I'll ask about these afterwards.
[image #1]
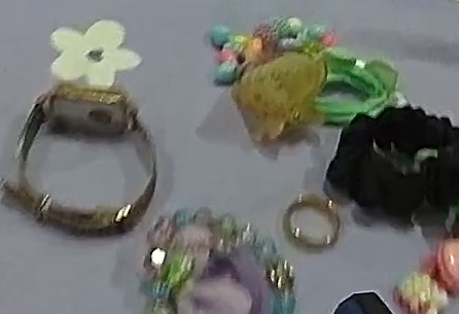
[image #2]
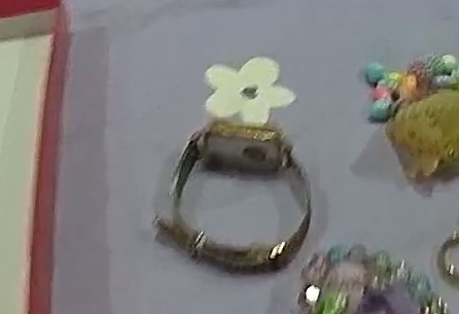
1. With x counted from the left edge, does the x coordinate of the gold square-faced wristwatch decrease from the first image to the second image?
No.
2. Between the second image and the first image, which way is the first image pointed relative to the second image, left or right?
Right.
